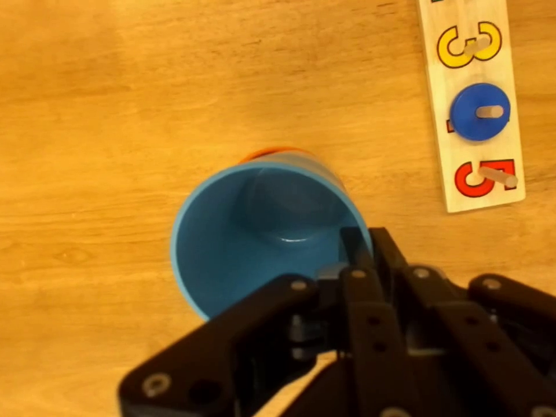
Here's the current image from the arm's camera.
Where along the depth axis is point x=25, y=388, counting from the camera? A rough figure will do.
About 41cm
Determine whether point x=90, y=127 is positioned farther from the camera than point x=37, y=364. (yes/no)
No
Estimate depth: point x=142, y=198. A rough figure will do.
About 35cm
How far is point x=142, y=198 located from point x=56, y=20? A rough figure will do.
About 15cm
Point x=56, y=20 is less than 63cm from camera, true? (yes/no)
Yes
